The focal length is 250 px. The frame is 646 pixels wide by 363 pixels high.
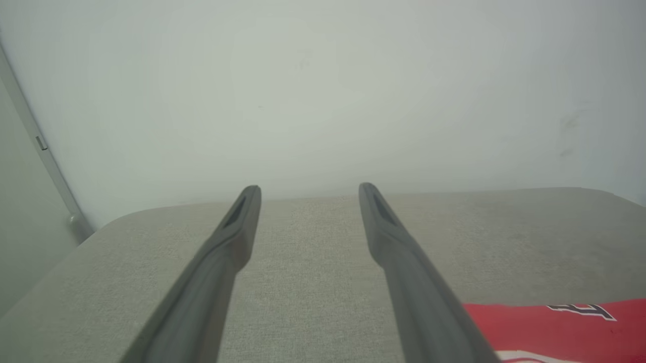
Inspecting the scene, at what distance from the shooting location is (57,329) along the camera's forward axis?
257 mm

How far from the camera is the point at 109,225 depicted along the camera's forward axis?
468mm

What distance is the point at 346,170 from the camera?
26.55 inches

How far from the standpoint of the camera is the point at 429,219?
0.424 m

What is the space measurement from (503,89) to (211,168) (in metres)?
0.777

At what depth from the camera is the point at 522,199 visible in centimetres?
48.7

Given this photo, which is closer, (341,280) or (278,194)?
(341,280)

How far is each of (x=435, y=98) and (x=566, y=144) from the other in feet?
1.445

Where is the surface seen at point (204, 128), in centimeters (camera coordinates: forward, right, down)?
(61.2, -29.2, -10.9)

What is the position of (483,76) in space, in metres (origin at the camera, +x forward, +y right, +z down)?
(0.597, 0.397, -0.235)

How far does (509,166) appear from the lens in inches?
27.65

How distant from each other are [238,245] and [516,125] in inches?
31.86

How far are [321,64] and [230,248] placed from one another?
1.845ft

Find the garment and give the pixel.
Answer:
(555, 323)

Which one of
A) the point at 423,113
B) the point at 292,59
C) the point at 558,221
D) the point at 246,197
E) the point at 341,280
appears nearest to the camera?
the point at 246,197

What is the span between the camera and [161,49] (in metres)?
0.535

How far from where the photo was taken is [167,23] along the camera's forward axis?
0.516 metres

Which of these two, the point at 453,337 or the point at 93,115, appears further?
the point at 93,115
